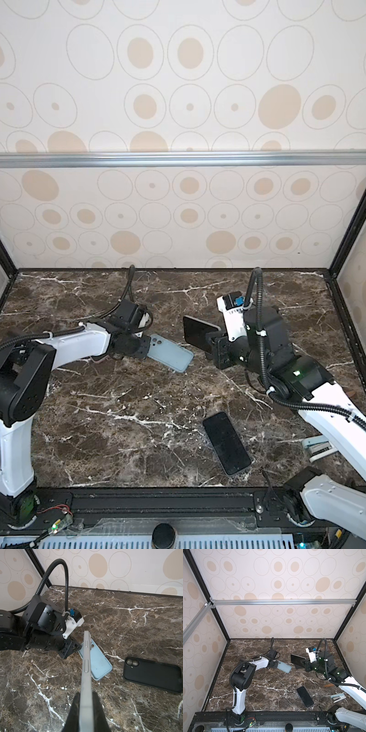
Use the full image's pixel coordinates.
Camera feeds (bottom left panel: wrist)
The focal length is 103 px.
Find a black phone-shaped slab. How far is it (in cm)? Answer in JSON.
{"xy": [152, 674], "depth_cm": 30.0}
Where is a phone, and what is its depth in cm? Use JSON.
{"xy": [86, 660], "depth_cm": 11.3}
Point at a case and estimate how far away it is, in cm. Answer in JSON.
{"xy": [98, 664], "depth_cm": 36.4}
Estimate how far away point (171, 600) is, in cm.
40.9
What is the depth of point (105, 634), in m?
0.419
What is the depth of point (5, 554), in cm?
55.8
